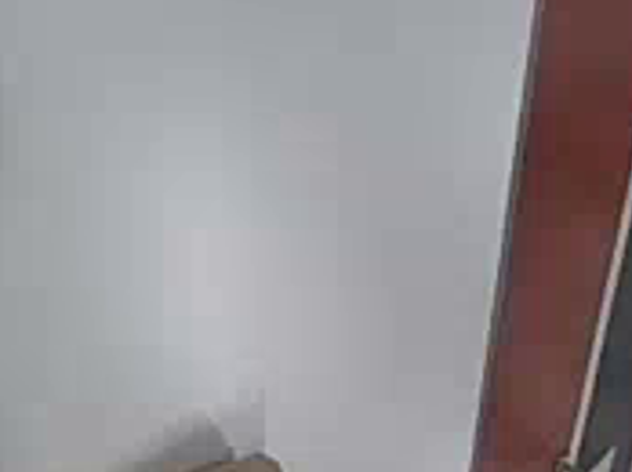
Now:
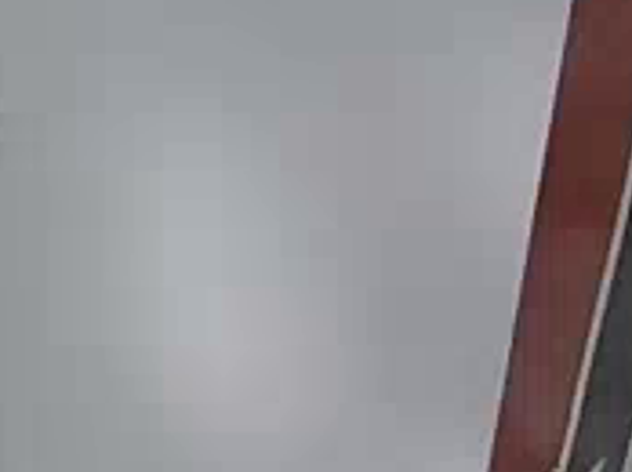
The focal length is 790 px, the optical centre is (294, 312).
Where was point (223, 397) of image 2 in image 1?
[171, 373]
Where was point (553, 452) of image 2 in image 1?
[563, 440]
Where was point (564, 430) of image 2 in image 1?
[574, 419]
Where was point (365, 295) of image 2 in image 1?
[320, 271]
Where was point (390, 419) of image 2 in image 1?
[356, 397]
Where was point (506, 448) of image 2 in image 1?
[515, 436]
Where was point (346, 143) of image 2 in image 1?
[291, 115]
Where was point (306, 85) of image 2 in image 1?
[243, 55]
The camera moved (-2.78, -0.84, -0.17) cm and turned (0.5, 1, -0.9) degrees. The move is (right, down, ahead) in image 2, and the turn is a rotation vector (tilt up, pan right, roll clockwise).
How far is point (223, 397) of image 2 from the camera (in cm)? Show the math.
Same point in image 1: (171, 373)
Lens distortion: small
Without the rotation = (171, 373) rotated by (-0.5, -1, 0.9) degrees = (156, 378)
Shift in x = 156 - 223 = -67 px
Pixels from centre = 156 - 294 = -138 px
Depth = (focal length * move right - pixels from centre * move ahead) / shift = (790 * (-2.78) - (-138) * (-0.17)) / (-67) = (-2196.2 - 23.46) / (-67) = -2219.66 / (-67) = 33.1 cm
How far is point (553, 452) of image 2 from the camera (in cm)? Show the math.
Same point in image 1: (563, 440)
Lens distortion: small
Without the rotation = (563, 440) rotated by (-0.5, -1, 0.9) degrees = (546, 450)
Shift in x = 546 - 553 = -7 px, too small to triangulate
Depth ~ 343.4 cm
